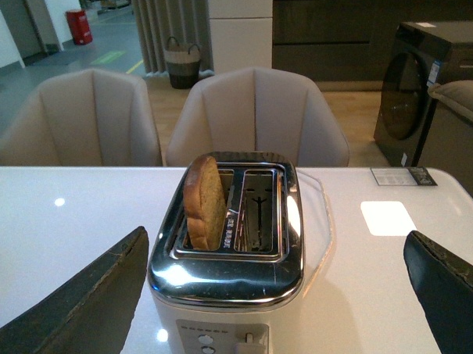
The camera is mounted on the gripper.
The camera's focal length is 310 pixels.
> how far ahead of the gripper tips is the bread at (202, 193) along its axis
Roughly 19.6 centimeters.
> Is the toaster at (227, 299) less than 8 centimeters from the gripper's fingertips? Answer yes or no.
No.
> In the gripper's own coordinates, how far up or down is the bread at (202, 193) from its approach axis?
11.6 centimeters down.
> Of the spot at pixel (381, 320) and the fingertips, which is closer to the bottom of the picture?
The spot at pixel (381, 320).
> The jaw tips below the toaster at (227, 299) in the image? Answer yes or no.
No.
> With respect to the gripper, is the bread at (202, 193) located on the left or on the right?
Left.
